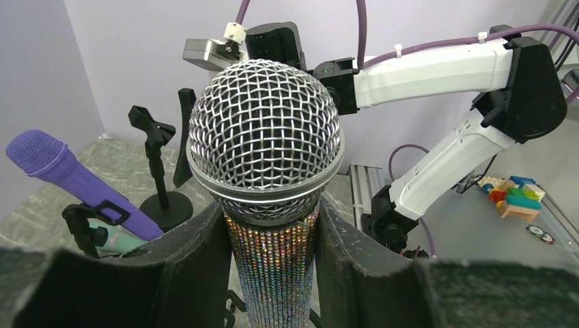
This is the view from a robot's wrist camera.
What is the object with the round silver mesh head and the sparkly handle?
A microphone
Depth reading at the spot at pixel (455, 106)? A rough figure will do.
The spot at pixel (455, 106) sits about 71cm away.
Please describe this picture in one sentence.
A dark gripper holds a glittery microphone upright close to the camera, with a white-and-black robot arm, a purple object and a black stand behind it on a grey surface.
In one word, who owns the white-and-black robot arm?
Unknown
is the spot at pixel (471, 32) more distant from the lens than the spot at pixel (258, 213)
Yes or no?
Yes.
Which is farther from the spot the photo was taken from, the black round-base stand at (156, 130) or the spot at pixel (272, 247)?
The black round-base stand at (156, 130) is more distant.
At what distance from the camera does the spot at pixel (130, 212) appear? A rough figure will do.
Somewhere near 41cm.
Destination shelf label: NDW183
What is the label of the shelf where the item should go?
The destination shelf label is NDW183.
